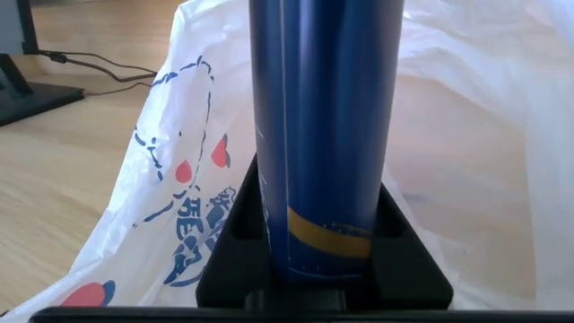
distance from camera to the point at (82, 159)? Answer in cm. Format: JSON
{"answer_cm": 33.4}
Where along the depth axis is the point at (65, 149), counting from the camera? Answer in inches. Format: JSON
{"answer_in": 14.3}
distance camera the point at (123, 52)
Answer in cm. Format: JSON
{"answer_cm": 62.5}
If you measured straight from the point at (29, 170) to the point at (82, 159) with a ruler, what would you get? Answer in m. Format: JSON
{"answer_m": 0.052}
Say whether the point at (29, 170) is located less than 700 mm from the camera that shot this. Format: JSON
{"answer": true}
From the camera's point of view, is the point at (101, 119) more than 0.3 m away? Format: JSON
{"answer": true}
